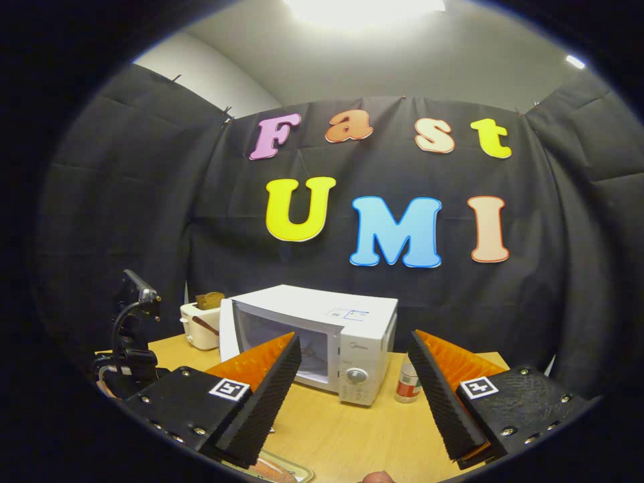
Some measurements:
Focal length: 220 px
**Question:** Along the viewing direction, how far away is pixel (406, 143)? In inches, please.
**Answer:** 30.9 in.

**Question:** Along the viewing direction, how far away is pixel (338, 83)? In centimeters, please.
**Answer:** 157.8 cm.

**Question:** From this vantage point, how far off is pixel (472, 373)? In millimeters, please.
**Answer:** 66 mm.

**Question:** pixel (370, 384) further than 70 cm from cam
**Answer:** No.

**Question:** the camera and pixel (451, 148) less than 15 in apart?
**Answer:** No.

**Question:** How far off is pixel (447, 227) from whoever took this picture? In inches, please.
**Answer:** 27.2 in.

